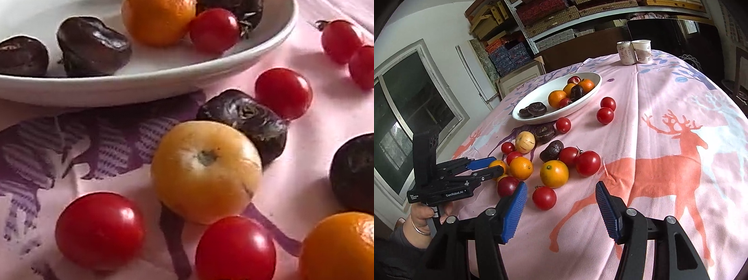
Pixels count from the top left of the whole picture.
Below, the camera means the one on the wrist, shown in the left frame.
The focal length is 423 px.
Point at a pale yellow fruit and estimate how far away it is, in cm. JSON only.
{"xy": [206, 172], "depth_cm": 15.9}
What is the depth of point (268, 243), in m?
0.147
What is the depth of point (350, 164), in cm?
18.4
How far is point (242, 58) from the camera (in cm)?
20.3
